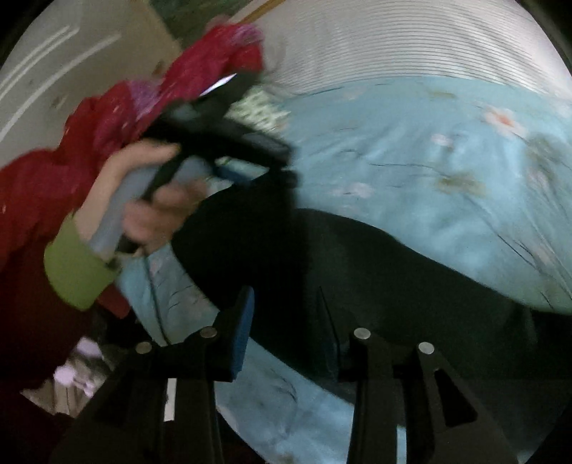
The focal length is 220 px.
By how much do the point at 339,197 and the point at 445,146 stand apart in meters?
0.190

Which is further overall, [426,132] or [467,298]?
[426,132]

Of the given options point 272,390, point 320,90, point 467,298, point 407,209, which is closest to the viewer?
point 467,298

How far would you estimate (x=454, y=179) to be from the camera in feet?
0.670

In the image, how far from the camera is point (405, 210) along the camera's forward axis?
0.734 feet

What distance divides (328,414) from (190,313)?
0.205m

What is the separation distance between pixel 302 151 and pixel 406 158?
21.8 centimetres

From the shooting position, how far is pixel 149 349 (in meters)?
0.064

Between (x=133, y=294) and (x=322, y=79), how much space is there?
0.762 m

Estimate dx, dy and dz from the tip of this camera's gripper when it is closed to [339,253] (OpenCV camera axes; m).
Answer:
(0.049, -0.021, 0.069)

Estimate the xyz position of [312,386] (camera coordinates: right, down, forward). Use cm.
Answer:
(2.3, 12.3, 15.1)

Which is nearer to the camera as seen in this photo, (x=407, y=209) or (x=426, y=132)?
(x=407, y=209)

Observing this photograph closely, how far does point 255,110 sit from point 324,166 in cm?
37.9

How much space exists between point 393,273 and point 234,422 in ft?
0.646

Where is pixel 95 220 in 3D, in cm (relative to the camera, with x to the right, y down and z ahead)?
(-13.6, -1.2, 11.4)

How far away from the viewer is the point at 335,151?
36.7cm

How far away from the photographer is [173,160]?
0.151 m

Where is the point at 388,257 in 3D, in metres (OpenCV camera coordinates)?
(0.090, 0.017, 0.176)

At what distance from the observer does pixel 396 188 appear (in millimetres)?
250

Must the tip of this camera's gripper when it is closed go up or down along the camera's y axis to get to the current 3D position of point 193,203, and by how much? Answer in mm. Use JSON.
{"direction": "up", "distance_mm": 64}

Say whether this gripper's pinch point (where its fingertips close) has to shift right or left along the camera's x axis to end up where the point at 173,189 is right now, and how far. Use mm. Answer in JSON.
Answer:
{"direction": "left", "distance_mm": 86}

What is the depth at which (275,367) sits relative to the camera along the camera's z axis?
174 millimetres

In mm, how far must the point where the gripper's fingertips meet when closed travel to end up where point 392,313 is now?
85

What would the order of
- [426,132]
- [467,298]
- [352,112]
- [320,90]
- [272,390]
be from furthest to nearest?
[320,90] → [352,112] → [426,132] → [272,390] → [467,298]

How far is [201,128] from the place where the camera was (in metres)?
0.151

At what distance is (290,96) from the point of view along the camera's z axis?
0.644m
